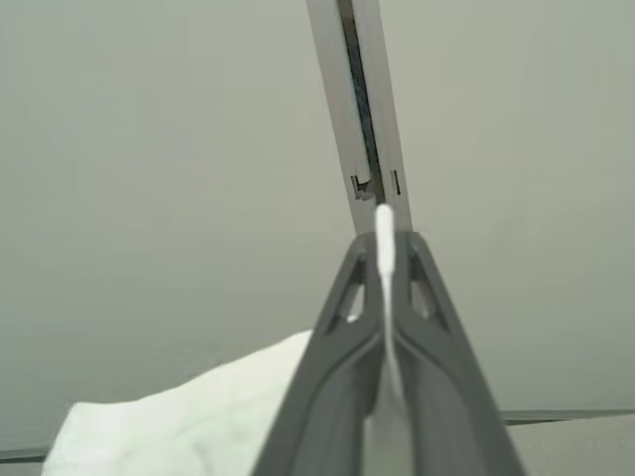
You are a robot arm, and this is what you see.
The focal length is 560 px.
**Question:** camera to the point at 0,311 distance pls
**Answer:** 95.8 cm

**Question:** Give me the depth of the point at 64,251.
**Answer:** 88.8 cm

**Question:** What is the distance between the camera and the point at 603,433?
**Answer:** 46.4 cm

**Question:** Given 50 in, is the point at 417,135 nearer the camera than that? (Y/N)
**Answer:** Y

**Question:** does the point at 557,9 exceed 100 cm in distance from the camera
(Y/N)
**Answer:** N

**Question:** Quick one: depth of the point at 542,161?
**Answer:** 71.8 cm

